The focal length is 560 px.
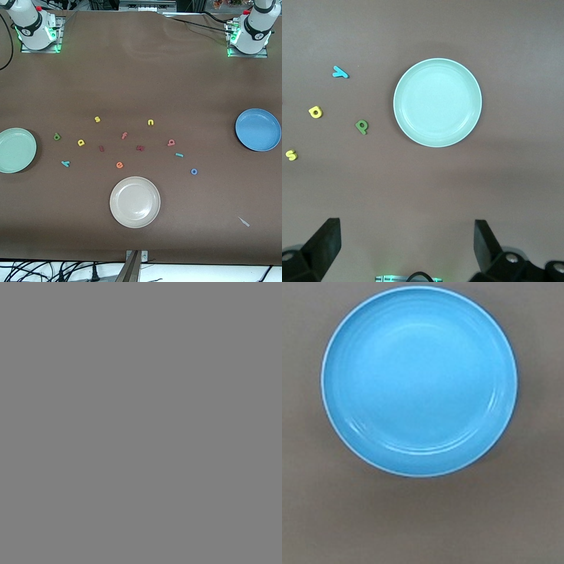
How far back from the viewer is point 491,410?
578mm

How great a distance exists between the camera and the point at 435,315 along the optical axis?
1.837 feet

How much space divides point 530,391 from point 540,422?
0.035 metres

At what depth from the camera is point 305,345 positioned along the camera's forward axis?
1.897ft

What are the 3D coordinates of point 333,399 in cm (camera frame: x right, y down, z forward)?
(-9.1, -2.5, 57.6)

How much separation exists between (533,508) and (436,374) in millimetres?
186

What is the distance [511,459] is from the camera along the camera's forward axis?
0.607 metres

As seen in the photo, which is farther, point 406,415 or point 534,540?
point 534,540

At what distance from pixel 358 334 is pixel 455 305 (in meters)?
0.102

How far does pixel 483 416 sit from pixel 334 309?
189 mm

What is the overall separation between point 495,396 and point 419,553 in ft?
0.662

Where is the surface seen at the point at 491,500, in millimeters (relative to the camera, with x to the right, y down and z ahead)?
(76, 84, 621)

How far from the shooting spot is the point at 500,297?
55.8 centimetres

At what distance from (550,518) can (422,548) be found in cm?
14.7

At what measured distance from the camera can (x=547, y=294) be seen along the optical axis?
1.823ft

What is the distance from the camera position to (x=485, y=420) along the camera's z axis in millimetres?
582

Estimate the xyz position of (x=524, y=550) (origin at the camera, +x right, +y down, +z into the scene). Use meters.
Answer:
(0.115, 0.142, 0.636)

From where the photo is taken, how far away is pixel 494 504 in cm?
62.2

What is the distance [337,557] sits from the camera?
645 millimetres
